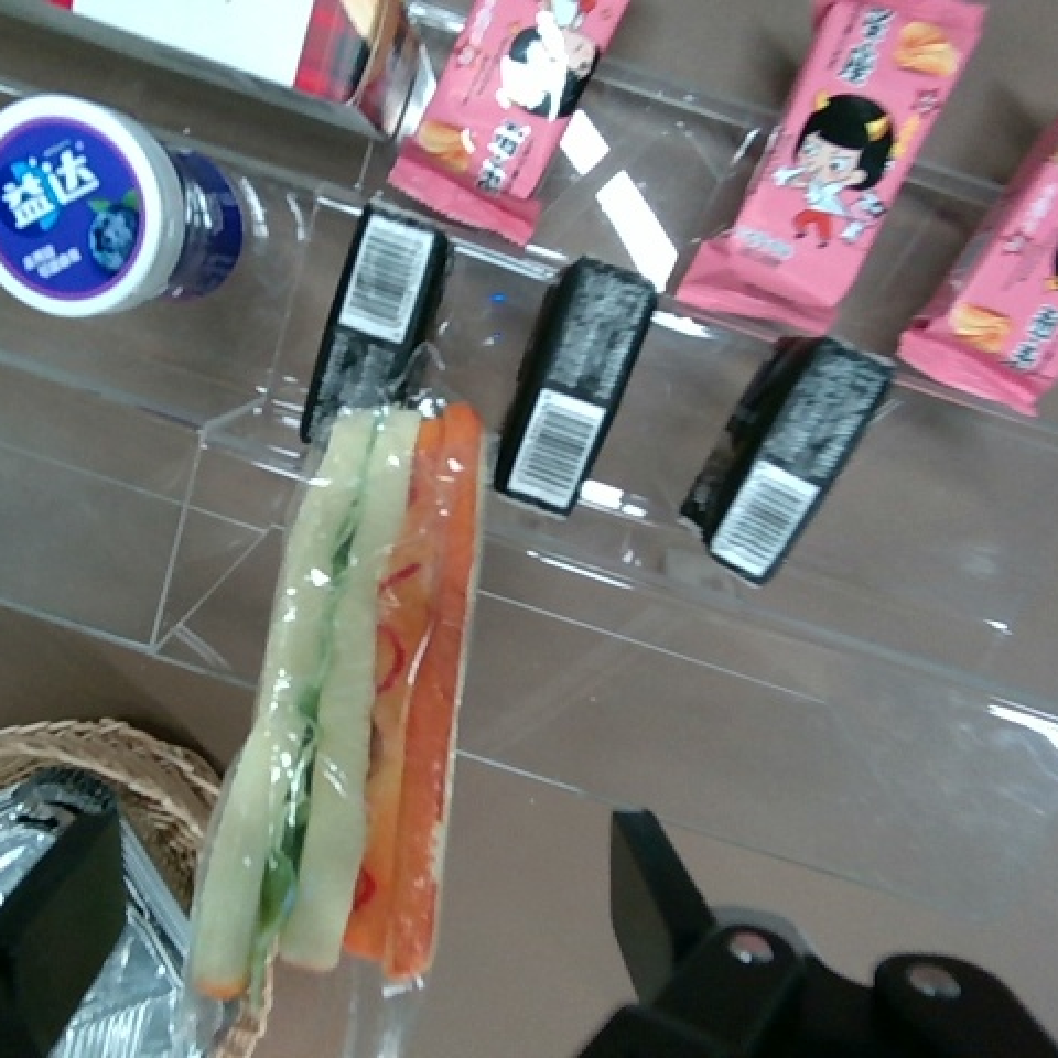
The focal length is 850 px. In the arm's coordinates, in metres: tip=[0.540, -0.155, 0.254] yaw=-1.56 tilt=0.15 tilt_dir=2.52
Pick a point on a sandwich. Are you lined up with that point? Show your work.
Sandwich: at (355, 706)
Spot straight below the gripper: (402, 716)
Error right in the picture ≈ -0.011 m
Error up in the picture ≈ 0.002 m
Picture right, in the arm's axes = (cos(yaw), sin(yaw)) = (cos(-1.56), sin(-1.56)) = (0.011, -1.000)
Picture up, in the arm's axes = (-sin(yaw), cos(yaw)) = (1.000, 0.011)
Move = error right × picture right + error up × picture up = -0.011 × (0.011, -1.000) + 0.002 × (1.000, 0.011) = (0.002, 0.011) m
Goal = tip + move = (0.540, -0.155) + (0.002, 0.011) = (0.542, -0.144) m
Distance to move = √(0.002² + 0.011²) = 0.011 m
Lined up (within 0.02 m)? 0.011 < 0.02, so yes
